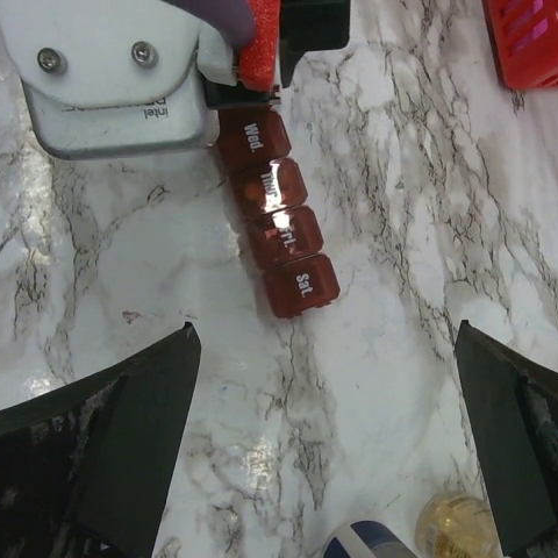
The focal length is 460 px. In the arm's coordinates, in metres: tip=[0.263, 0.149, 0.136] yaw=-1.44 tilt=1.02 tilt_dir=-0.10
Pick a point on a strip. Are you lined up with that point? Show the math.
Strip: at (301, 287)
Spot straight below the gripper: (259, 338)
Error right in the picture ≈ 0.019 m
Error up in the picture ≈ 0.028 m
Picture right, in the arm's axes = (cos(yaw), sin(yaw)) = (cos(-1.44), sin(-1.44)) = (0.130, -0.991)
Picture up, in the arm's axes = (-sin(yaw), cos(yaw)) = (0.991, 0.130)
Move = error right * picture right + error up * picture up = 0.019 * (0.130, -0.991) + 0.028 * (0.991, 0.130) = (0.030, -0.015) m
Goal = tip + move = (0.263, 0.149) + (0.030, -0.015) = (0.293, 0.134) m
Length of the move = sqrt(0.030^2 + (-0.015)^2) = 0.034 m
Lined up (within 0.02 m)? 0.034 >= 0.02, so no
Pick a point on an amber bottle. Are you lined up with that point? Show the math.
Amber bottle: at (456, 529)
Spot straight below the gripper: (259, 338)
Error right in the picture ≈ 0.107 m
Error up in the picture ≈ -0.111 m
Picture right, in the arm's axes = (cos(yaw), sin(yaw)) = (cos(-1.44), sin(-1.44)) = (0.130, -0.991)
Picture up, in the arm's axes = (-sin(yaw), cos(yaw)) = (0.991, 0.130)
Move = error right * picture right + error up * picture up = 0.107 * (0.130, -0.991) + (-0.111) * (0.991, 0.130) = (-0.096, -0.120) m
Goal = tip + move = (0.263, 0.149) + (-0.096, -0.120) = (0.167, 0.029) m
Length of the move = sqrt((-0.096)^2 + (-0.120)^2) = 0.154 m
Lined up (within 0.02 m)? 0.154 >= 0.02, so no
